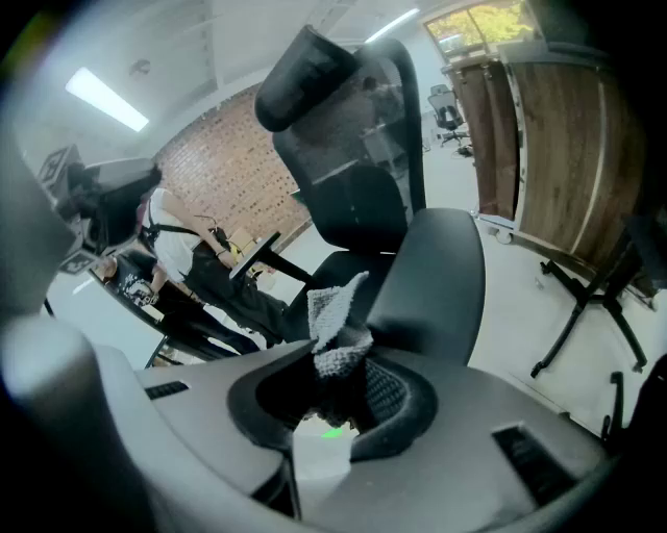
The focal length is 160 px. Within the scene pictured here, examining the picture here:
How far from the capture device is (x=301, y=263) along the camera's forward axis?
2.062m

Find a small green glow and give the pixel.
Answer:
[332, 432]

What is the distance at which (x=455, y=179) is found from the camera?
1554 mm

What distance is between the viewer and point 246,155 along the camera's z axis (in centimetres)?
189.4

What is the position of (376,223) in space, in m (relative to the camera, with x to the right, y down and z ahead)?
(0.130, -0.128, 0.455)

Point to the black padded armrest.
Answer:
(437, 271)

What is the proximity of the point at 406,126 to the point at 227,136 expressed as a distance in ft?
8.934

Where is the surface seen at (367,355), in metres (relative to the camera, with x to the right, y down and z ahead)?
(0.020, 0.053, 0.083)

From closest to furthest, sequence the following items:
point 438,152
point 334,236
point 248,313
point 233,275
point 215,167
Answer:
point 233,275
point 334,236
point 248,313
point 215,167
point 438,152

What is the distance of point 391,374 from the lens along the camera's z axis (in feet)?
0.205

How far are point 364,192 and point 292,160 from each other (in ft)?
1.016

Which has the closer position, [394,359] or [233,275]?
[394,359]

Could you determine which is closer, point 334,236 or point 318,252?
point 334,236

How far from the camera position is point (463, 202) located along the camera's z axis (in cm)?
126.4

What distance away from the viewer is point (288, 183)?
7.802 ft

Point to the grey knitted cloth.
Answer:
[336, 312]

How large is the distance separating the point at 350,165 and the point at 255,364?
0.464 meters

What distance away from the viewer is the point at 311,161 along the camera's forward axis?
0.460m

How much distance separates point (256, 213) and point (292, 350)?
8.689ft

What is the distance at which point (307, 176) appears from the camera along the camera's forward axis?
1.674ft
